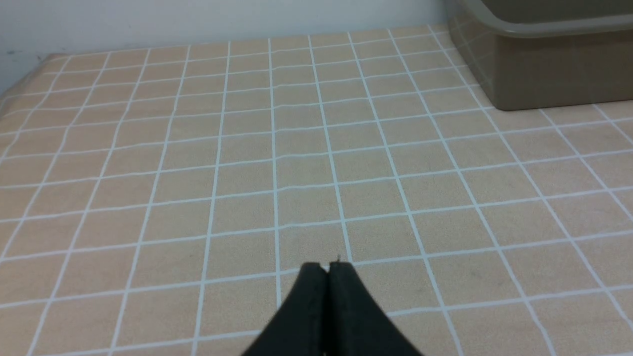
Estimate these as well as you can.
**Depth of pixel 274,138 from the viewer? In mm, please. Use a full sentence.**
From the viewpoint of this photo, pixel 274,138 is 406 mm away.

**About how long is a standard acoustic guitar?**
About 1 metre

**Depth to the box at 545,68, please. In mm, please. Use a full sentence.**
The box at 545,68 appears at a camera distance of 372 mm.

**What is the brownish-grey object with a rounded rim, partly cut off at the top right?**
A plastic bin or tub

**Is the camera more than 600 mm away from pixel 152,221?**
no

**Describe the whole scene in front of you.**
You are looking across a beige surface marked with a grid of white lines. A brownish-grey container with a rounded rim stands at the top right, partly out of view. The dark tip of your gripper shows at the bottom, and the rest of the surface is empty.

